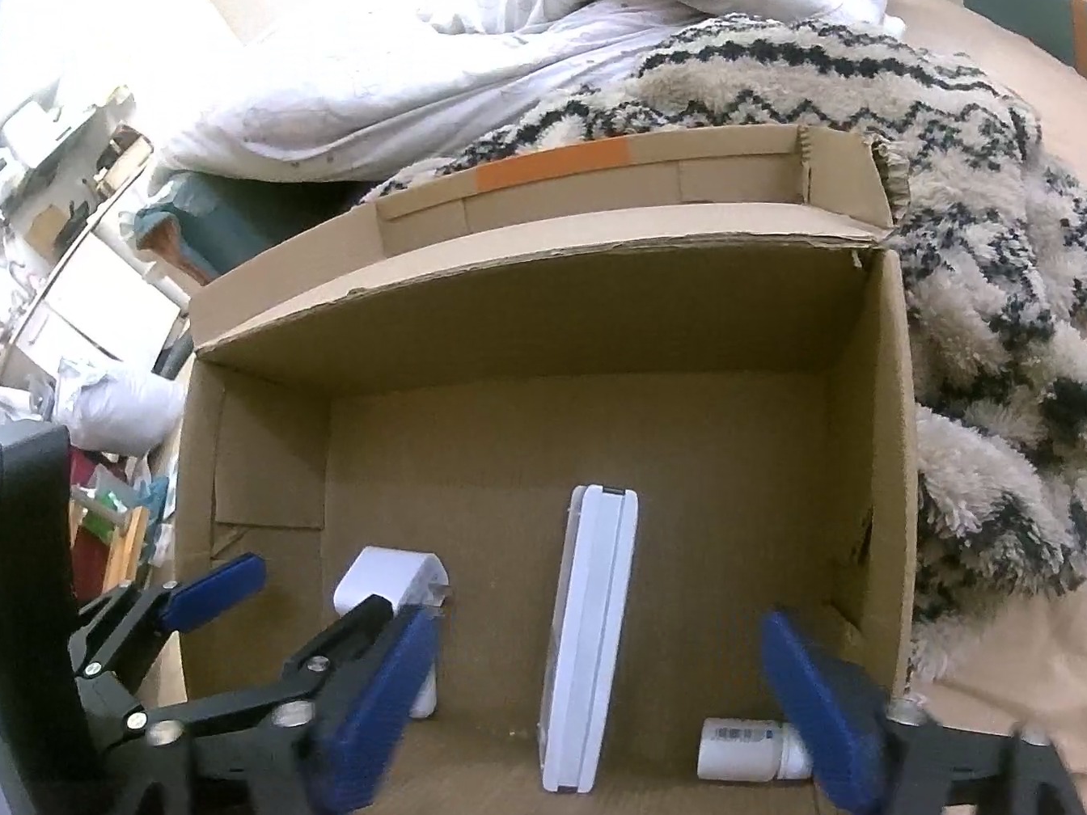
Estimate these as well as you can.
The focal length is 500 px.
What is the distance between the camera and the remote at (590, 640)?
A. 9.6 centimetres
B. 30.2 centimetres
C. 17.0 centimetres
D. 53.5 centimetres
C. 17.0 centimetres
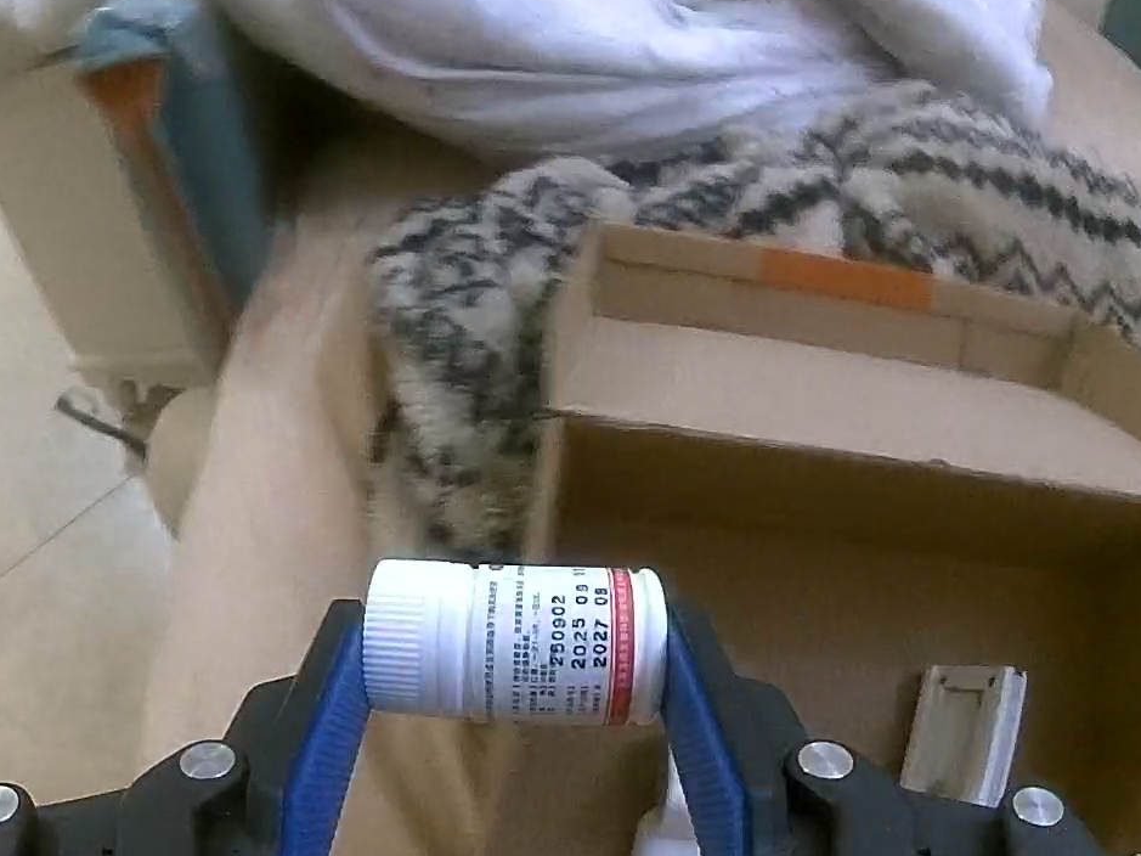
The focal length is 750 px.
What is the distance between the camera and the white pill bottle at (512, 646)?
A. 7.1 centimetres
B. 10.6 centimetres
B. 10.6 centimetres
